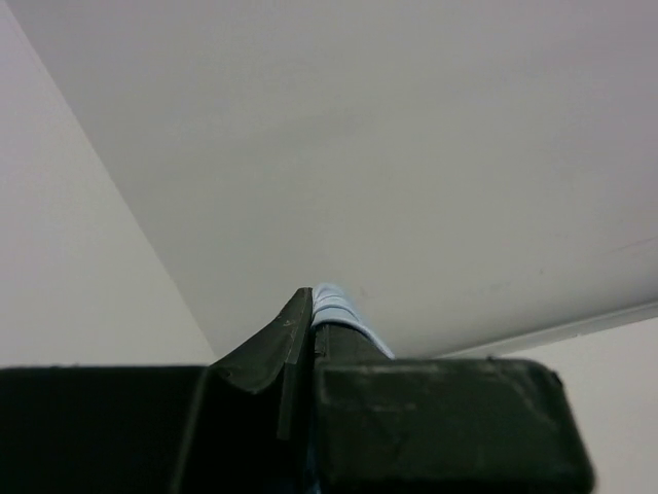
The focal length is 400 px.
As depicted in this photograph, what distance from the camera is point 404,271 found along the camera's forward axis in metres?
0.834

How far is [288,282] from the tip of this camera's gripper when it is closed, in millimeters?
685

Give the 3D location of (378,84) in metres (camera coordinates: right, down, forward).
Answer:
(0.076, -0.271, 0.646)

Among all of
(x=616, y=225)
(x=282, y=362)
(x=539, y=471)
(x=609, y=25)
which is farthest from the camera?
(x=616, y=225)

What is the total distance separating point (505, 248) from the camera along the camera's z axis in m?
0.822

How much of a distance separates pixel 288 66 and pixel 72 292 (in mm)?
455

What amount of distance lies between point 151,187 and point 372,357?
719 mm

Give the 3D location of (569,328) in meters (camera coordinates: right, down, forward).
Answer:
(0.535, 0.171, 0.897)

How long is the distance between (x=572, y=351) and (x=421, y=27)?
0.701 metres

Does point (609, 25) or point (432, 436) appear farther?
point (609, 25)

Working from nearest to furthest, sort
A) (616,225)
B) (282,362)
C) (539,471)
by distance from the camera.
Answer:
(539,471) → (282,362) → (616,225)

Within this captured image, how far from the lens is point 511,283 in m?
0.867

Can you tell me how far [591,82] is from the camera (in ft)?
2.187

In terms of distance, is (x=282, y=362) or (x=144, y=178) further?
(x=144, y=178)

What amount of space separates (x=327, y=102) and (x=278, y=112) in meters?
0.083

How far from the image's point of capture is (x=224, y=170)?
2.298ft

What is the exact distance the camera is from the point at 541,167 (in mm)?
738

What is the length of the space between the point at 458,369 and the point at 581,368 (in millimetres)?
935

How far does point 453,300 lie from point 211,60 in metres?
0.660

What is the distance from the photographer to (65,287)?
0.532m

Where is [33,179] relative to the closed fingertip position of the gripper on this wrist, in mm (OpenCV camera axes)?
(-387, -112, 373)

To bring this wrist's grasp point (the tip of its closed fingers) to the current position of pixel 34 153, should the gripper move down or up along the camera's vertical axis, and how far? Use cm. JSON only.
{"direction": "up", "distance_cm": 15.0}

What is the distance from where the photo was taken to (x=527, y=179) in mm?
748

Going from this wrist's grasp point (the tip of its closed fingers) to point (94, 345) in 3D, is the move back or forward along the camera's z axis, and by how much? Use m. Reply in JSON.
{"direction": "forward", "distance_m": 0.409}

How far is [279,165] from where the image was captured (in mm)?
703

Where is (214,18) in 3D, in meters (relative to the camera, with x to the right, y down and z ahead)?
(-0.172, -0.344, 0.583)

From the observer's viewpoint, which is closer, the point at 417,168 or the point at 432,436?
the point at 432,436
